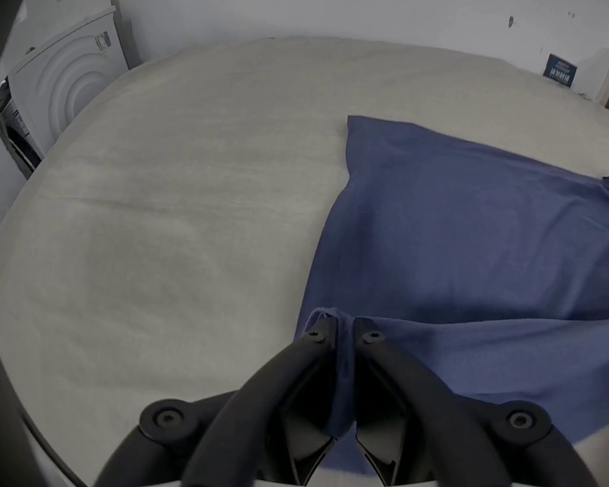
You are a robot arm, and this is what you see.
Operator: From this vantage point, how far off is pixel (406, 312)?
Robot: 15.7 centimetres
Operator: What's the depth to pixel (385, 14)?
Robot: 53.6 centimetres
Operator: So how far is pixel (313, 88) from pixel (385, 14)?
Robot: 59.3 centimetres
Operator: From the camera's viewpoint, is pixel (182, 296) closer in than pixel (212, 191)? Write 1 for yes and 0 for no.
Robot: 1
Operator: Tell me how far it is between pixel (406, 312) and pixel (212, 191).
Robot: 21.0 centimetres
